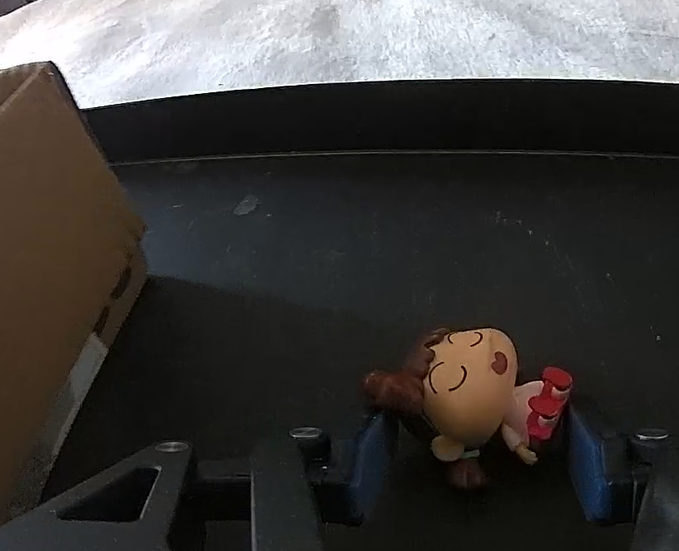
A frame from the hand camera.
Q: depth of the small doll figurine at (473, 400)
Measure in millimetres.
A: The z-distance from the camera to the small doll figurine at (473, 400) is 120mm.
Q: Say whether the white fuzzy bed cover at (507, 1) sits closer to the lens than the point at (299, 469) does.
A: no
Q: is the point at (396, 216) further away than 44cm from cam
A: no
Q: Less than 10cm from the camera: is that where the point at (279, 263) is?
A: no
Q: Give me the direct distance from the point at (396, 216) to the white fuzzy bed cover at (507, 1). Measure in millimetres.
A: Straight-line distance, the point at (396, 216) to the white fuzzy bed cover at (507, 1): 209mm.
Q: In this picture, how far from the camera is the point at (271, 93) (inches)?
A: The range from the camera to the point at (271, 93) is 9.8in.
